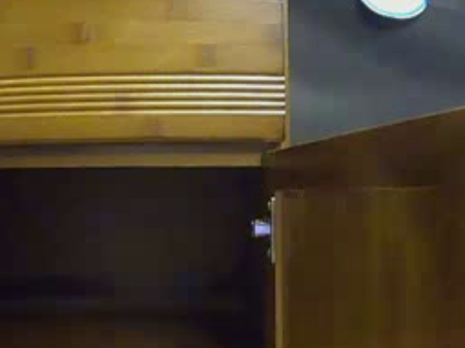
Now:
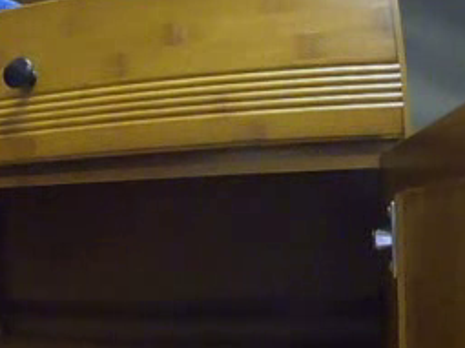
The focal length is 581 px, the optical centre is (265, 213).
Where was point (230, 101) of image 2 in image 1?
[131, 100]
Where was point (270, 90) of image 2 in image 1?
[168, 92]
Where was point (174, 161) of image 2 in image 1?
[74, 152]
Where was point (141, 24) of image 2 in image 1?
[51, 21]
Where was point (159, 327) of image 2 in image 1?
[25, 303]
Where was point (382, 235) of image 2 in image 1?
[260, 225]
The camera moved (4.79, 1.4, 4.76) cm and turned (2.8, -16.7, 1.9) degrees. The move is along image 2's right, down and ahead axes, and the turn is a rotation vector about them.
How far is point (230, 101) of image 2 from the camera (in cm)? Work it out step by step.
Match in image 1: (131, 100)
Lens distortion: too large to triangulate
Depth by eye ≈ 40.2 cm
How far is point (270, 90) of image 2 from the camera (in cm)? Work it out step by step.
Match in image 1: (168, 92)
Lens distortion: too large to triangulate
Depth by eye ≈ 39.9 cm
